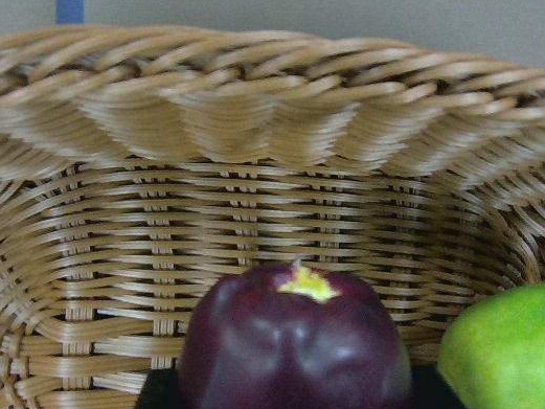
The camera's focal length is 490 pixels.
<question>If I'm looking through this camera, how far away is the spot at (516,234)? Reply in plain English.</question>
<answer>Roughly 20.6 centimeters from the viewpoint.</answer>
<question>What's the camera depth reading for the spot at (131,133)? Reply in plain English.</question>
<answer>The depth is 14.9 centimeters.</answer>
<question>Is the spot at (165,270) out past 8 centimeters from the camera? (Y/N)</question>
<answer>Y</answer>
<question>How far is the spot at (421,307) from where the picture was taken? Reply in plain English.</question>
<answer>About 20.4 centimeters.</answer>
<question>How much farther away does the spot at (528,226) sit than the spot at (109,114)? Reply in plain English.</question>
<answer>7.1 centimeters, approximately.</answer>
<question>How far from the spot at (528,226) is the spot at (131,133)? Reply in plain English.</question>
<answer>Looks like 16.2 centimeters.</answer>
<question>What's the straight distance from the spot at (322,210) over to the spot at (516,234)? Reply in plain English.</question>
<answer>It's about 8.5 centimeters.</answer>
